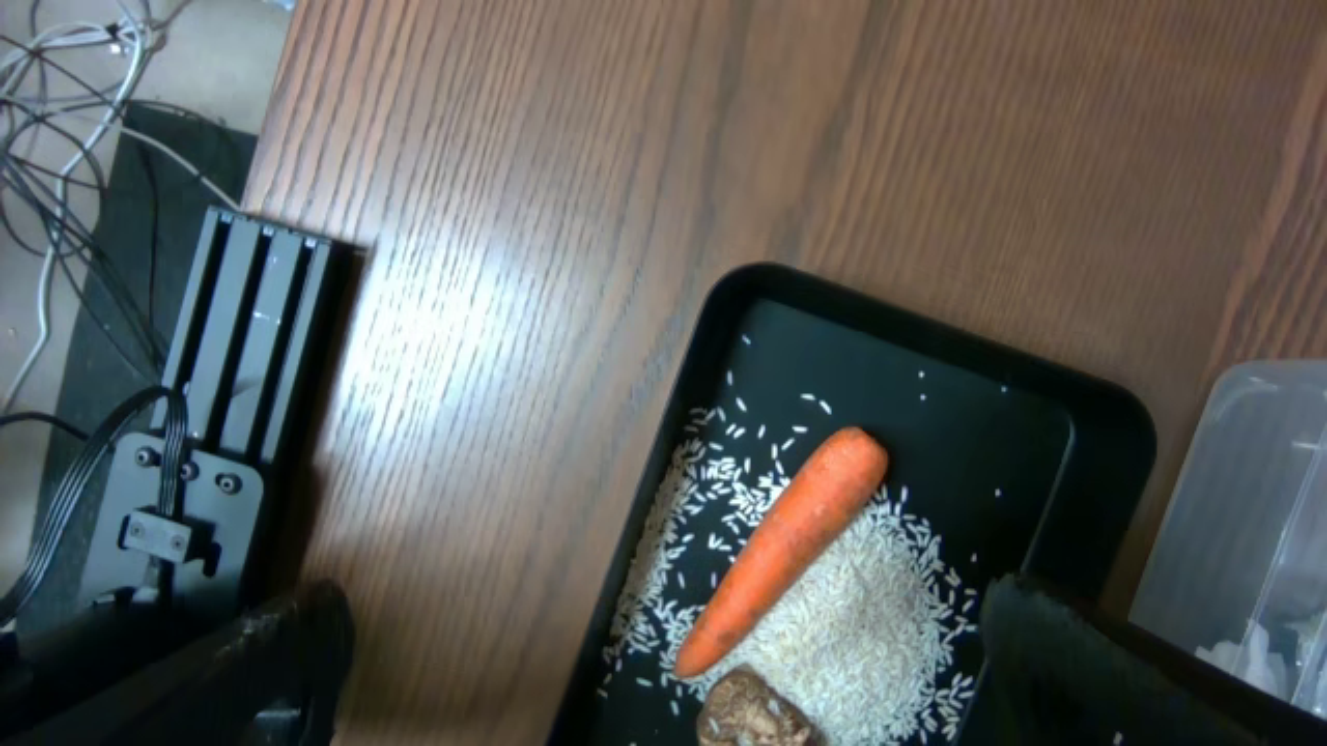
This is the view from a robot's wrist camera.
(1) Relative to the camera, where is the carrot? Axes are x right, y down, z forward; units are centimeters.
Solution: [6.3, 5.2, 27.7]
